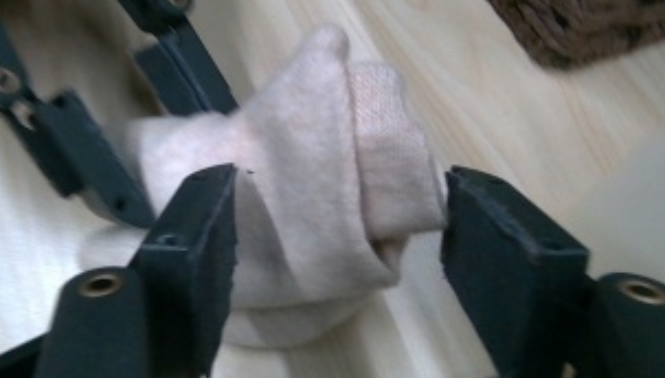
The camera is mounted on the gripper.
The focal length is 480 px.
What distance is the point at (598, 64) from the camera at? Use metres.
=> around 0.176 metres
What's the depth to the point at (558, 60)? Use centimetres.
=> around 16.8 centimetres
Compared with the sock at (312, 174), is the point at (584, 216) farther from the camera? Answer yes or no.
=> yes
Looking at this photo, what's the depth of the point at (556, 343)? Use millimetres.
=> around 69 millimetres
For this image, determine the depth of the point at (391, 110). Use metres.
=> around 0.084 metres
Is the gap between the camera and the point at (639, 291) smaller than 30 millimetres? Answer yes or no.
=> no
